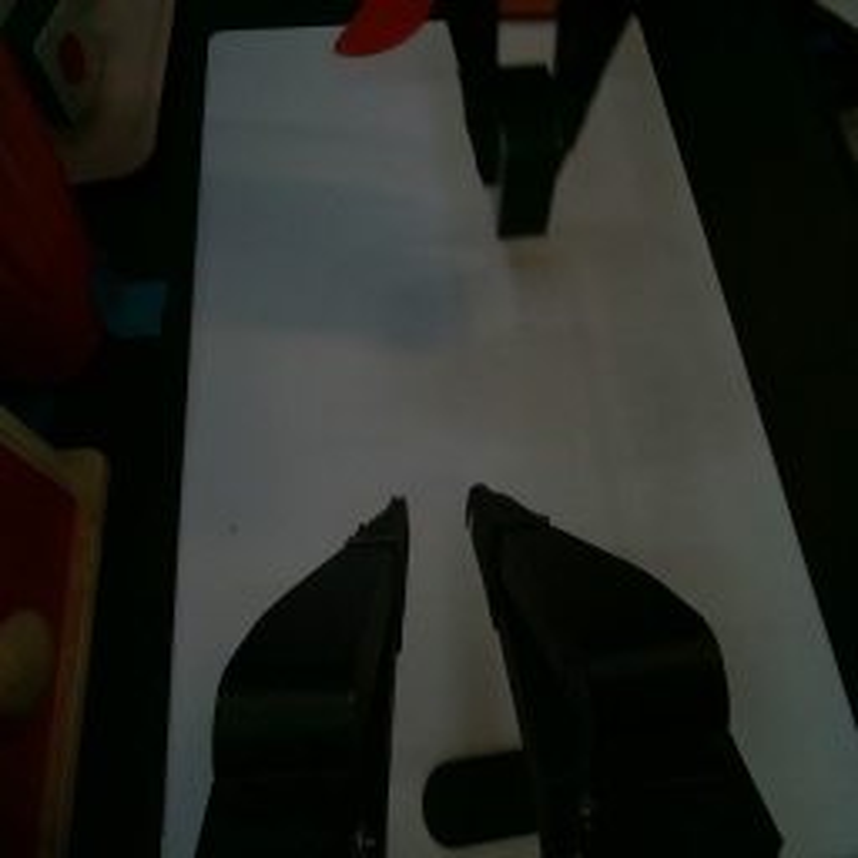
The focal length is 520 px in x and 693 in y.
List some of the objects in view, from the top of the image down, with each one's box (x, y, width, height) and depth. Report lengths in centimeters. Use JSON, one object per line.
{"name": "red plastic object", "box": [0, 44, 101, 338], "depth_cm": 19.8}
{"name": "blue object", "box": [90, 261, 78, 78], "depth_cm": 23.2}
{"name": "wooden tray", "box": [0, 409, 107, 449], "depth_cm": 17.2}

